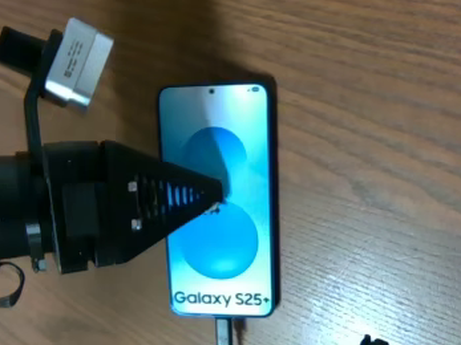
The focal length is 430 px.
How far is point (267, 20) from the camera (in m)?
0.27
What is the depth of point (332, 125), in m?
0.26
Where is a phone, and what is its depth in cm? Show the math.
Pixel: (215, 117)
Edge pixels: (216, 84), (222, 315)
Span in the image = sqrt((222 - 216)**2 + (315 - 84)**2) = 231 px
Actual span ~ 15.6 cm
Depth = focal length * actual span / span in the image = 430 * 15.6 / 231 = 29.0 cm
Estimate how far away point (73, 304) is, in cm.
40.2
